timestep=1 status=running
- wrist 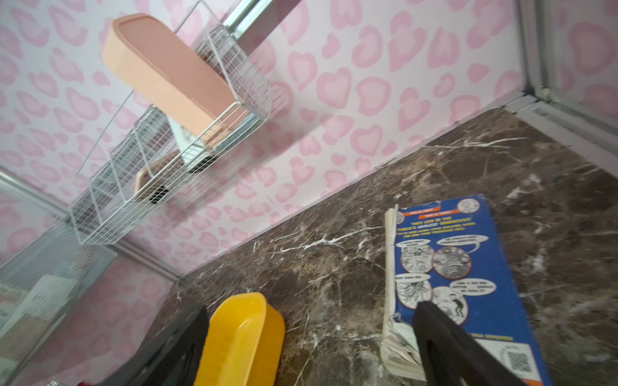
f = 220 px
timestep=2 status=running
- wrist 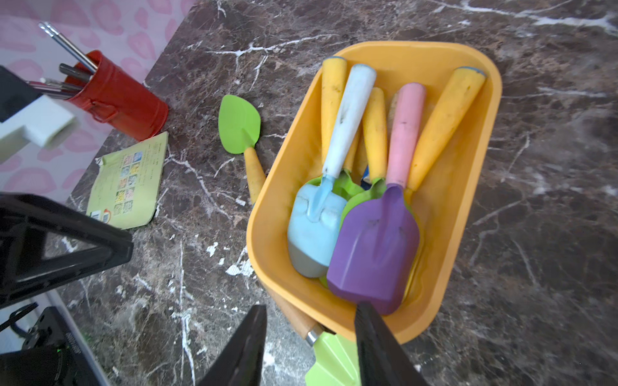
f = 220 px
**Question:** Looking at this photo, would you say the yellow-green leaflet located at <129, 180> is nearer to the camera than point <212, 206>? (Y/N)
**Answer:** N

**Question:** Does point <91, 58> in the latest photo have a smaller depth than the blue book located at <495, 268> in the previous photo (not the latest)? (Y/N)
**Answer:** N

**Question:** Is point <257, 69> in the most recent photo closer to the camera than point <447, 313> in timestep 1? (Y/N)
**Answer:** N

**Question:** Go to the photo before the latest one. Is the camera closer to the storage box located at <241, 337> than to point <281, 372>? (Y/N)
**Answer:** N

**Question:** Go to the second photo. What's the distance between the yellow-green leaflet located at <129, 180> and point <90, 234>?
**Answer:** About 293 millimeters

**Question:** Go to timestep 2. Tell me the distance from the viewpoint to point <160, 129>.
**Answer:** About 422 millimeters

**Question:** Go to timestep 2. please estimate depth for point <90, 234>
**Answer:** About 162 millimeters

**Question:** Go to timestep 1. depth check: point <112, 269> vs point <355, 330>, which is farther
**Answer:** Point <112, 269>

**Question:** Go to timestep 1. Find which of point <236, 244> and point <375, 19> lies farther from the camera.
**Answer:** Point <236, 244>

